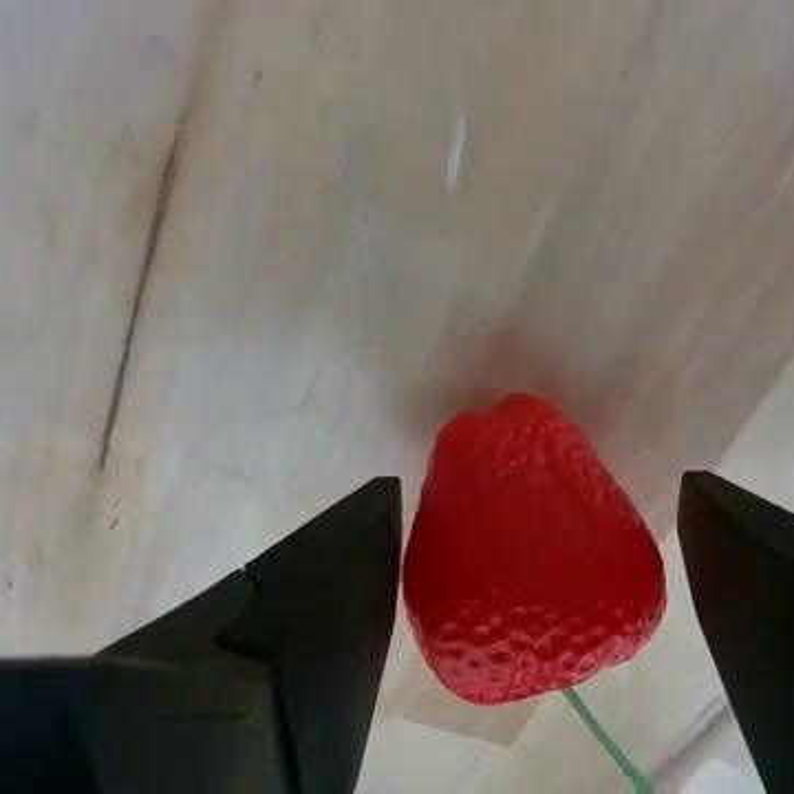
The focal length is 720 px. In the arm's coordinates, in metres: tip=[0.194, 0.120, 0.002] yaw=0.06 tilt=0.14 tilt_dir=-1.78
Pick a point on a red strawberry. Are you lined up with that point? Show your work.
Red strawberry: at (532, 578)
Going straight down, the gripper lands at: (558, 513)
Error right in the picture ≈ -0.004 m
Error up in the picture ≈ 0.005 m (measured parallel to the ground, though from here the point appears below the landing spot)
Picture right, in the arm's axes = (cos(yaw), sin(yaw)) = (cos(0.06), sin(0.06)) = (0.998, 0.060)
Picture up, in the arm's axes = (-sin(yaw), cos(yaw)) = (-0.060, 0.998)
Move = error right * picture right + error up * picture up = -0.004 * (0.998, 0.060) + 0.005 * (-0.060, 0.998) = (-0.004, 0.005) m
Target = tip + move = (0.194, 0.120) + (-0.004, 0.005) = (0.190, 0.125) m
Length of the move = sqrt((-0.004)^2 + 0.005^2) = 0.006 m
Lined up (within 0.02 m)? 0.006 < 0.02, so yes
